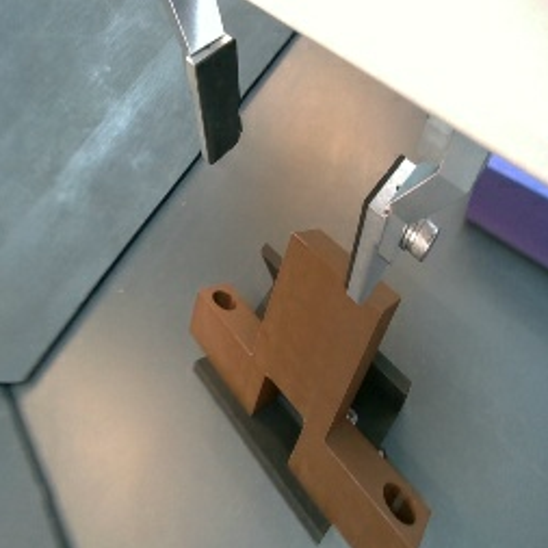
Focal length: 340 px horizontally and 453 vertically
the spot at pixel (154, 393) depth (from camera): 28.5 centimeters
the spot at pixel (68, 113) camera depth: 31.6 centimeters
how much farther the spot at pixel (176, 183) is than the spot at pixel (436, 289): 10.2 centimeters
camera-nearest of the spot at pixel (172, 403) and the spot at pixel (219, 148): the spot at pixel (219, 148)
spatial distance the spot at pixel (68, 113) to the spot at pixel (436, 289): 34.7 centimeters
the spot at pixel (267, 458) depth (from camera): 21.0 centimeters
